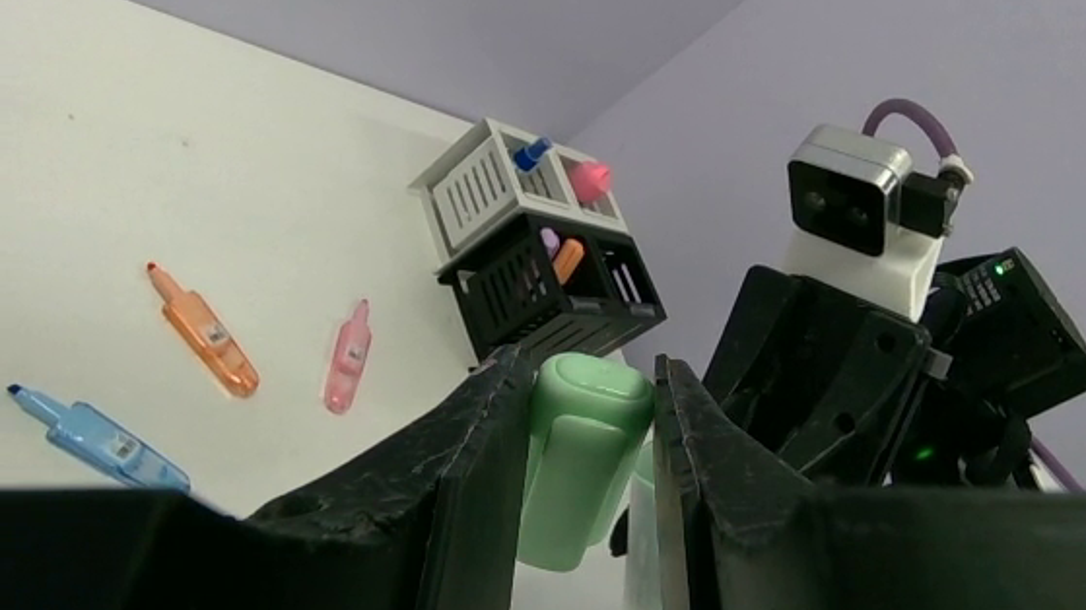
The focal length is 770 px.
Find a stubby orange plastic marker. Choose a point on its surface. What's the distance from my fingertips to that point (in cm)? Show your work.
Where the fingertips would meet: at (590, 370), depth: about 14.9 cm
Stubby orange plastic marker: at (187, 311), depth: about 52.9 cm
Ahead = object depth - fingertip depth = 52.9 - 14.9 = 38.0 cm
Right of the fingertips: about -29.7 cm
Down from the fingertips: about 0.2 cm
Total distance = sqrt(ahead^2 + right^2 + down^2) = sqrt(38.0^2 + (-29.7)^2 + 0.2^2) = 48.2 cm
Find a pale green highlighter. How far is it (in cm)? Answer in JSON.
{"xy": [589, 403], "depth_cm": 13.6}
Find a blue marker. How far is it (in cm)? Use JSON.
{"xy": [88, 434], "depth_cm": 44.0}
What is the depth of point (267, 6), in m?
0.713
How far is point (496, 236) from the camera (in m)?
0.747
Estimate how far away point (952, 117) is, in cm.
83.2
